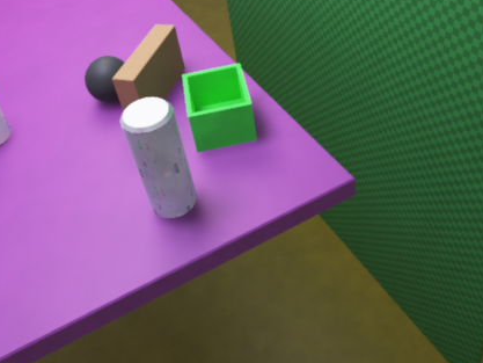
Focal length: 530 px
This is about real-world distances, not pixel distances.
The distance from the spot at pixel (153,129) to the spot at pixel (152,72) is 22.7 centimetres.
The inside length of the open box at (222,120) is 7.8 centimetres.
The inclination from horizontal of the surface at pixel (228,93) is 90 degrees.
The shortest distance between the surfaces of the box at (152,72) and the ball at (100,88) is 1.4 centimetres.
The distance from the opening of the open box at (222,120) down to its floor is 5.3 centimetres.
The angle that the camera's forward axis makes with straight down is 44 degrees.
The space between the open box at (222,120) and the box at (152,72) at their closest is 4.7 centimetres.
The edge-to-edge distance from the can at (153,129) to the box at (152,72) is 12.4 centimetres.
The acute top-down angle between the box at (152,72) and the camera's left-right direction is 72 degrees.
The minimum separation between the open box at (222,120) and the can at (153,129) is 5.6 centimetres.
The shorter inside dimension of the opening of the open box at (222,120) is 6.6 centimetres.
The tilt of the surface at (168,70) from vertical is 0 degrees.
